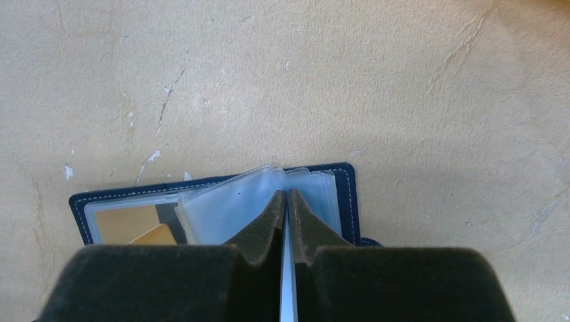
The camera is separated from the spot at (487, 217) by 15.2 centimetres.
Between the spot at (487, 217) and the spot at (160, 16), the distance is 19.5 centimetres.
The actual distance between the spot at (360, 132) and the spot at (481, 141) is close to 5.9 centimetres.
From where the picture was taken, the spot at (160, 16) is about 14.1 centimetres away.
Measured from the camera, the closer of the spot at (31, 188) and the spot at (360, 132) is the spot at (360, 132).
